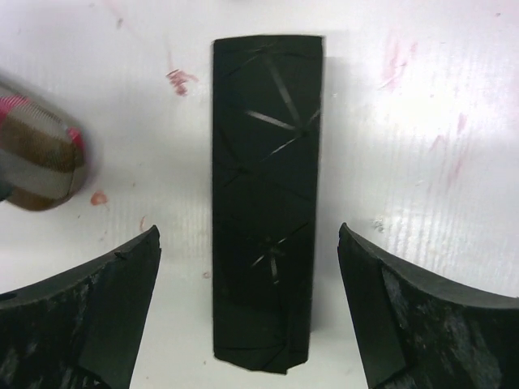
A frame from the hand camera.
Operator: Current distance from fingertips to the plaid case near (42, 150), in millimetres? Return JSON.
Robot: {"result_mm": 123}
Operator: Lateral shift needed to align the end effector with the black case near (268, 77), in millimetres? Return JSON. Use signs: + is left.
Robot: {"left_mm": -9}
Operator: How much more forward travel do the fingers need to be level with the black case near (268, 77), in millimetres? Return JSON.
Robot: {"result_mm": 52}
